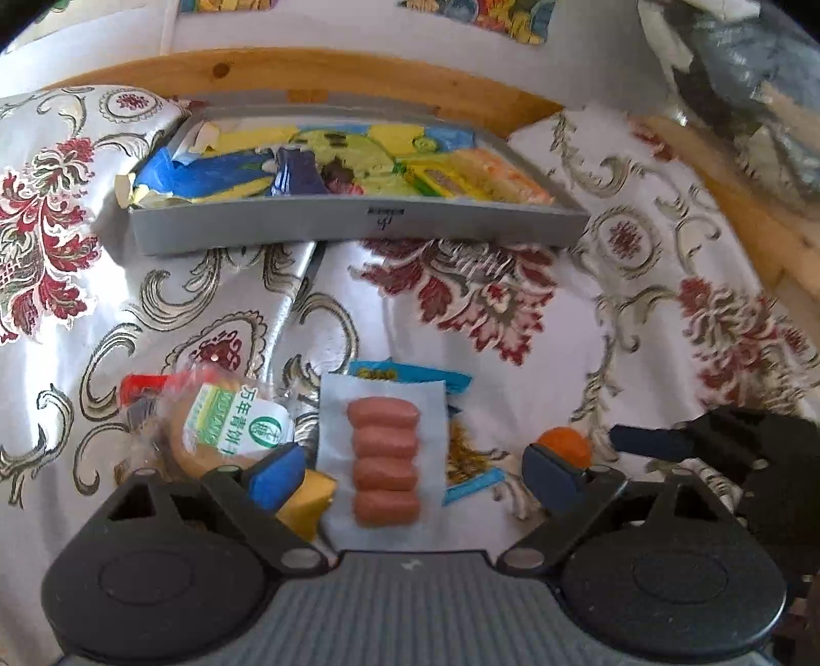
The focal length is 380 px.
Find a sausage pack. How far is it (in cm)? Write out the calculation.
Location: (383, 454)
Endpoints: (316, 462), (446, 463)
Span in the image = sqrt((446 - 316)^2 + (463 - 462)^2) = 130 px
Real span ≈ 6.3 cm
Distance = focal length * real span / span in the image = 380 * 6.3 / 130 = 18.4 cm
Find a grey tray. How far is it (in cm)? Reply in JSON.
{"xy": [359, 226], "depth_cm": 23.3}
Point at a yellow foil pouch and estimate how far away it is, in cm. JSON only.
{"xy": [308, 505], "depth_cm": 15.0}
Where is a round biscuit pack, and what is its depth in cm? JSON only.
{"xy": [226, 428], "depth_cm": 13.3}
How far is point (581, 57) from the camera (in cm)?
43.4
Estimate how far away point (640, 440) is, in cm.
18.4
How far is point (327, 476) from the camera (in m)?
0.16
